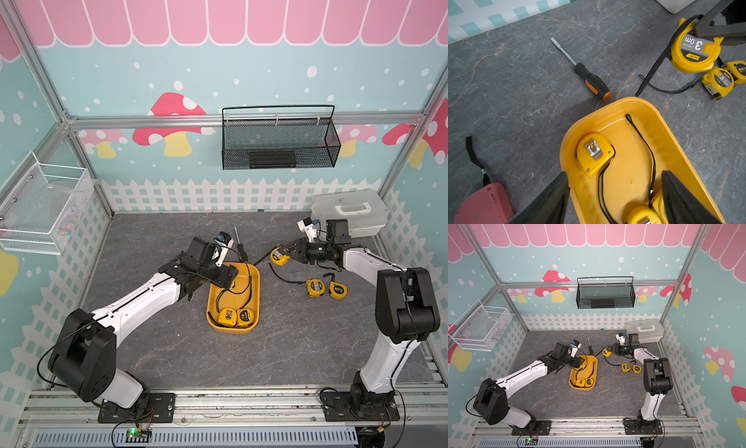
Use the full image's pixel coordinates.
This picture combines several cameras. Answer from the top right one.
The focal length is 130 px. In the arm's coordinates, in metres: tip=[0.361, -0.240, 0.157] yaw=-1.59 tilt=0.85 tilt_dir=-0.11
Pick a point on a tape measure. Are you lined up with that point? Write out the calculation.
Tape measure: pixel (593, 153)
Where the gripper would land, going straight down: (606, 169)
Offset right in the picture ≈ -0.022 m
Offset up in the picture ≈ 0.025 m
Picture right, in the arm's axes = (cos(yaw), sin(yaw)) = (cos(-1.59), sin(-1.59)) = (-0.019, -1.000)
Picture up, in the arm's axes = (-sin(yaw), cos(yaw)) = (1.000, -0.019)
Move = offset right × picture right + offset up × picture up = -0.022 × (-0.019, -1.000) + 0.025 × (1.000, -0.019) = (0.025, 0.022) m
Target = tip + move = (0.361, -0.240) + (0.025, 0.022) = (0.386, -0.218) m
Distance to move = √(0.025² + 0.022²) = 0.033 m
Lined up (within 0.02 m)? 0.033 ≥ 0.02, so no
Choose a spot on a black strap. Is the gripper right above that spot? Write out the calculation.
Black strap: pixel (486, 180)
Where the gripper would land, going straight down: (606, 169)
Offset right in the picture ≈ -0.190 m
Offset up in the picture ≈ -0.013 m
Picture right, in the arm's axes = (cos(yaw), sin(yaw)) = (cos(-1.59), sin(-1.59)) = (-0.019, -1.000)
Picture up, in the arm's axes = (-sin(yaw), cos(yaw)) = (1.000, -0.019)
Move = offset right × picture right + offset up × picture up = -0.190 × (-0.019, -1.000) + (-0.013) × (1.000, -0.019) = (-0.009, 0.190) m
Target = tip + move = (0.361, -0.240) + (-0.009, 0.190) = (0.352, -0.050) m
Distance to move = √((-0.009)² + 0.190²) = 0.190 m
Lined up (within 0.02 m)? 0.190 ≥ 0.02, so no
